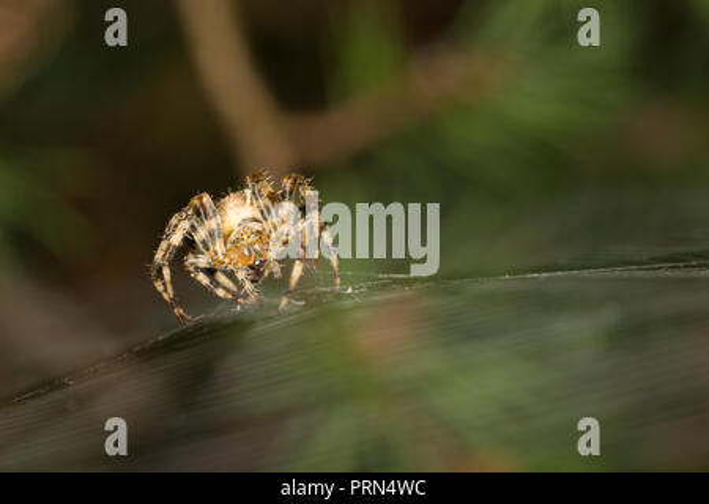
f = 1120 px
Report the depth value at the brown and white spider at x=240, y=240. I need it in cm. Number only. 9.5
